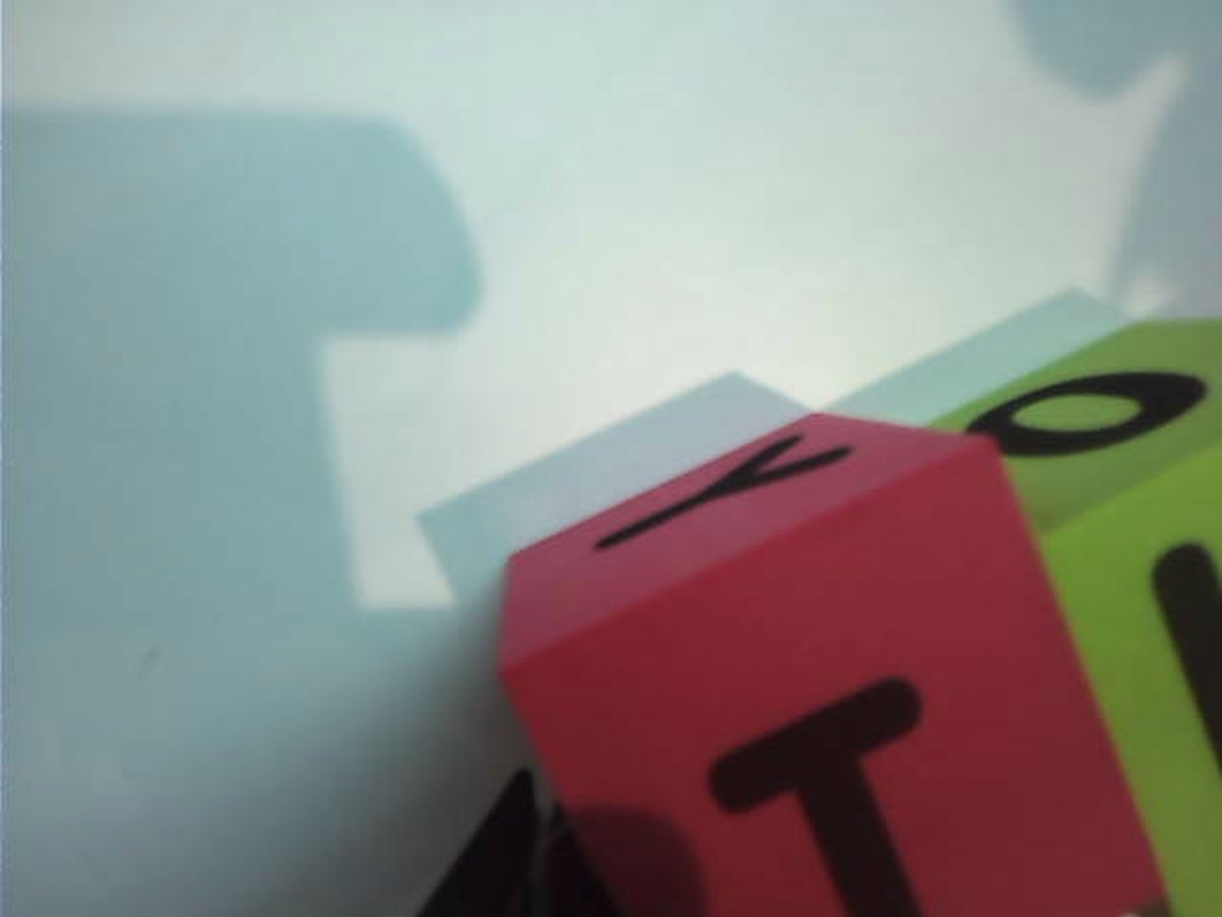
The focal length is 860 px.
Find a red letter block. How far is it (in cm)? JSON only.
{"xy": [795, 663], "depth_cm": 7.5}
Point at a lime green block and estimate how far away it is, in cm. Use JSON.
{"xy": [1117, 482], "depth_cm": 8.5}
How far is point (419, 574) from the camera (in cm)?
12.7
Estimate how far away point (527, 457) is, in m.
0.126
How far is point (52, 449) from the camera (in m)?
0.120
